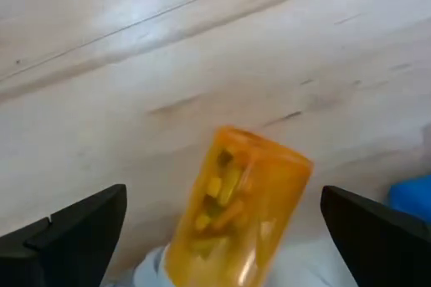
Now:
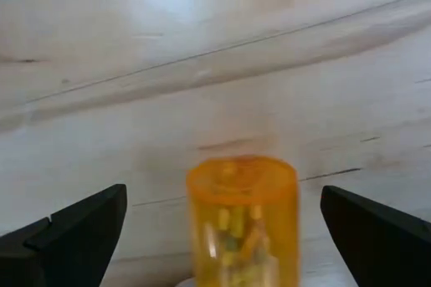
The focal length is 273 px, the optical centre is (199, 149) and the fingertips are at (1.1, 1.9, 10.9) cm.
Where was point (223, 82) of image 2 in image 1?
[166, 45]
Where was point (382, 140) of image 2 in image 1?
[315, 81]
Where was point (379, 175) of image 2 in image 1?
[320, 115]
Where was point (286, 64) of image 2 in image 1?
[218, 21]
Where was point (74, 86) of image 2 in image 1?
[27, 66]
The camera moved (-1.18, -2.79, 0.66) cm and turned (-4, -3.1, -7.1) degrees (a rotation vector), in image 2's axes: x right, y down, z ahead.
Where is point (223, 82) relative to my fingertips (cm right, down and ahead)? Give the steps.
Match in image 1: (166, 45)
Lens distortion: small
With the camera's turn undone = (166, 45) rotated by (4, 3.1, 7.1) degrees = (195, 21)
Parallax in y = 21 - 82 = -61 px
Pixels from centre = 21 - 149 = -128 px
Depth = (focal length × move down - pixels from centre × move ahead) / parallax = (273 × (-2.79) - (-128) × 0.66) / (-61) = (-761.67 - (-84.48)) / (-61) = -677.19 / (-61) = 11.1 cm
Right of the camera = (x - centre x) × depth / focal length = (223 - 199) × 11.1 / 273 = 1.0 cm
Down from the camera = (y - centre y) × depth / focal length = (82 - 149) × 11.1 / 273 = -2.7 cm
Offset = (right, down, depth) - fingertips = (1.0, -2.7, 11.1) - (1.1, 1.9, 10.9) = (-0.1, -4.6, 0.2) cm
Is that point where the fingertips would close? no
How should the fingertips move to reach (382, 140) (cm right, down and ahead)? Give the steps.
Match in image 1: (315, 81)
Lens distortion: small
With the camera's turn undone = (315, 81) rotated by (4, 3.1, 7.1) degrees = (344, 75)
Parallax in y = 75 - 140 = -65 px
Pixels from centre = 75 - 149 = -74 px
Depth = (focal length × move down - pixels from centre × move ahead) / parallax = (273 × (-2.79) - (-74) × 0.66) / (-65) = (-761.67 - (-48.84)) / (-65) = -712.83 / (-65) = 11.0 cm
Right of the camera = (x - centre x) × depth / focal length = (382 - 199) × 11.0 / 273 = 7.4 cm
Down from the camera = (y - centre y) × depth / focal length = (140 - 149) × 11.0 / 273 = -0.4 cm
Offset = (right, down, depth) - fingertips = (7.4, -0.4, 11.0) - (1.1, 1.9, 10.9) = (6.3, -2.3, 0.1) cm
Is that point where the fingertips would close? no
